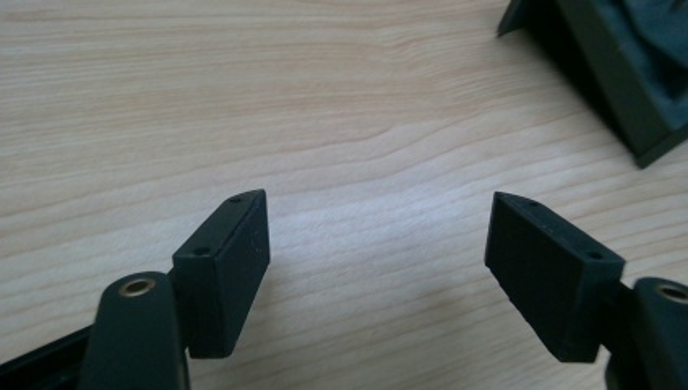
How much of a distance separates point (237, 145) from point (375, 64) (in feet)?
0.246

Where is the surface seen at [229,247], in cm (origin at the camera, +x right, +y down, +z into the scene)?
(-2.3, 1.0, 7.0)

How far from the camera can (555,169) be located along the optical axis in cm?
14.4

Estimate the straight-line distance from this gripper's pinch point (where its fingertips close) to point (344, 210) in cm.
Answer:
1.6

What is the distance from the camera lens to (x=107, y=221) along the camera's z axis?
4.60 inches

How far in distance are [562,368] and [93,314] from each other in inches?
5.62

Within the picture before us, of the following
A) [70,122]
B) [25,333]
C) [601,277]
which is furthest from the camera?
[70,122]

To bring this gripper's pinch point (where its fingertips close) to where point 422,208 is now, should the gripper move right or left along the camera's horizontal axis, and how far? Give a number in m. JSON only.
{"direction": "right", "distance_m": 0.019}

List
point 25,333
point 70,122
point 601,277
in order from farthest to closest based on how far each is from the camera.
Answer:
point 70,122 > point 25,333 > point 601,277

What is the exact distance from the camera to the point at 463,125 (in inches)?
5.94

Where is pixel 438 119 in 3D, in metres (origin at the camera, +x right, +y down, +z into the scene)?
(0.041, -0.033, 0.151)

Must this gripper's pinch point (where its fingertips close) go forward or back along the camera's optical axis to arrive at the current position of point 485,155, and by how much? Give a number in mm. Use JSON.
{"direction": "forward", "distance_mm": 31}

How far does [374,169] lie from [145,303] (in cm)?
9.4

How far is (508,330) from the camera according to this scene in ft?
0.367

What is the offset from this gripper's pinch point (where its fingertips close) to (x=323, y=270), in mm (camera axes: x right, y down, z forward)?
(-16, 17, 2)

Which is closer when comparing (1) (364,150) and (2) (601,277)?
(2) (601,277)

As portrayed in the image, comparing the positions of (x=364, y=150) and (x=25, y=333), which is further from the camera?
(x=364, y=150)

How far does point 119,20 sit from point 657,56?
23.1cm

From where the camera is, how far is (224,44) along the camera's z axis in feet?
0.528

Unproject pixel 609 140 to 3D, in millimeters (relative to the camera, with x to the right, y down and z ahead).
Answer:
(117, -24, 154)

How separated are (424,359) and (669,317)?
0.065 meters

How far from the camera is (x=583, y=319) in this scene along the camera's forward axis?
6.7 centimetres

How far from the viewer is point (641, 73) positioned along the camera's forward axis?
13.7 centimetres

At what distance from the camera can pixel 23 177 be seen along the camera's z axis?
12.1cm

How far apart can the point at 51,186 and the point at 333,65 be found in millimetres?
118

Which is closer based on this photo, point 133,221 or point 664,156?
point 133,221

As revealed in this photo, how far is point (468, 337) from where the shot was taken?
0.361ft
